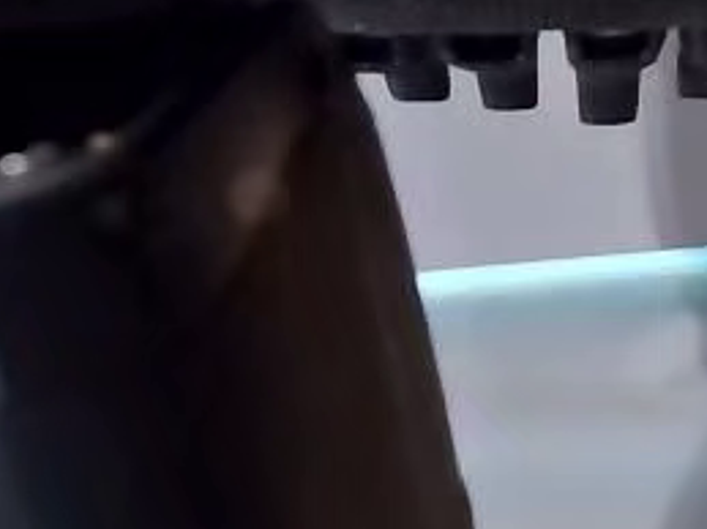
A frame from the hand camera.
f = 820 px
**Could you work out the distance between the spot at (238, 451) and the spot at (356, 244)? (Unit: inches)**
Looks like 0.6 in.

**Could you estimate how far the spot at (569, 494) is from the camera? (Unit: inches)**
Depth: 5.8 in.

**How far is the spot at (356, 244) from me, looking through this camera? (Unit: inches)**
Somewhere near 2.5 in.

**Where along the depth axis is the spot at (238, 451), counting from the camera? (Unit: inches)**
Estimated at 2.2 in.

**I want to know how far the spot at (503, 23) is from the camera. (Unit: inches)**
The camera is 2.6 in from the spot at (503, 23).

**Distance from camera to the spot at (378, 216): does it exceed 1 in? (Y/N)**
Y

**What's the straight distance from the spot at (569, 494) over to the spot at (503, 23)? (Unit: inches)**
Roughly 4.1 in in a straight line.

